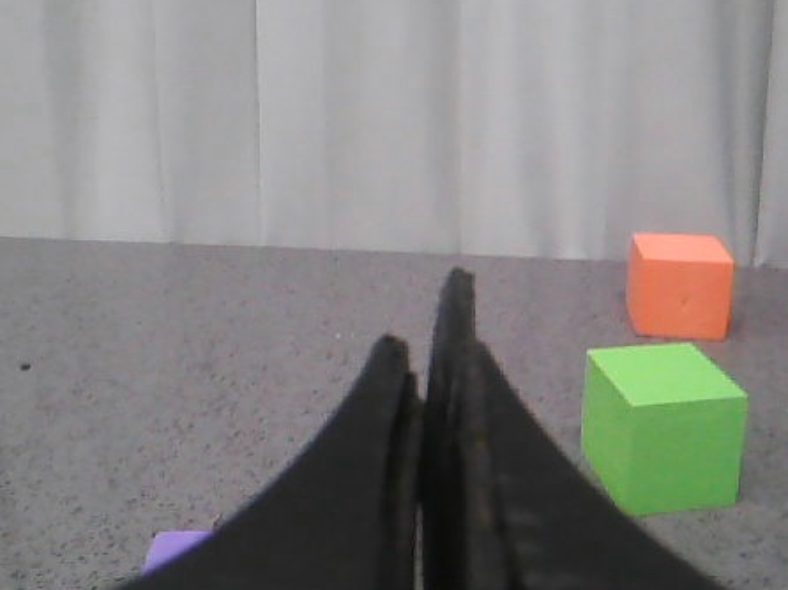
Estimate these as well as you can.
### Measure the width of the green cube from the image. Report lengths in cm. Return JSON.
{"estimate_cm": 8.5}

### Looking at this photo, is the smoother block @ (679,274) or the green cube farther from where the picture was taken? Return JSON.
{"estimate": "smoother block"}

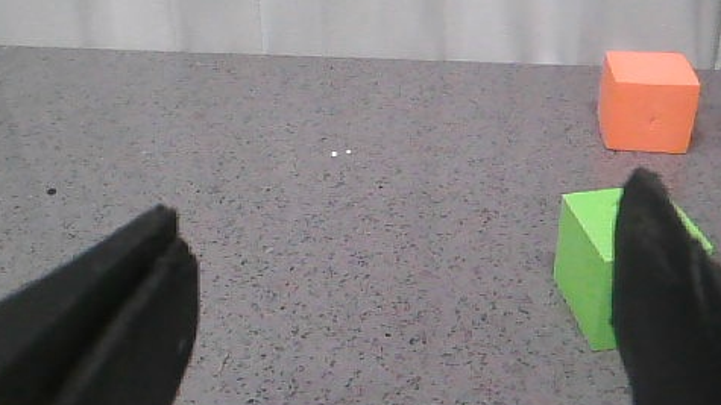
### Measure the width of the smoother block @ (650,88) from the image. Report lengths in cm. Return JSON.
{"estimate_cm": 7.2}

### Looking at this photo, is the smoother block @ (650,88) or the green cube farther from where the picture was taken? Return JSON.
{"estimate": "smoother block"}

